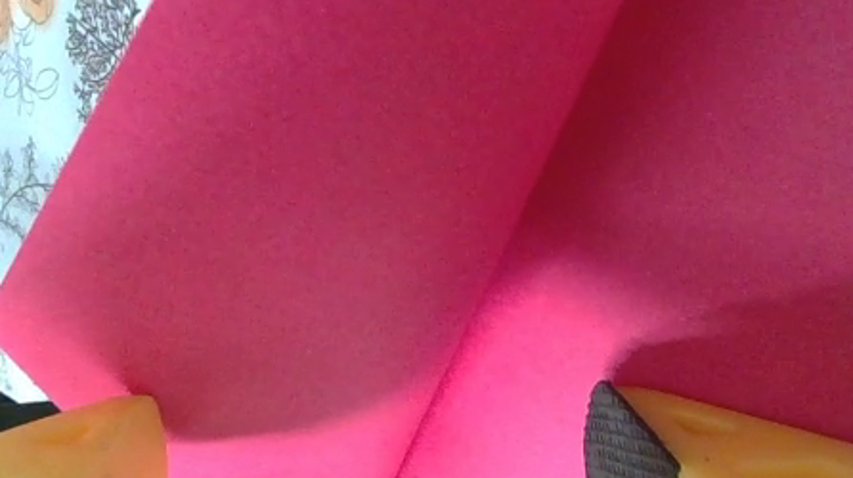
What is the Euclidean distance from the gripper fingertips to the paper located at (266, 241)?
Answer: 29 mm
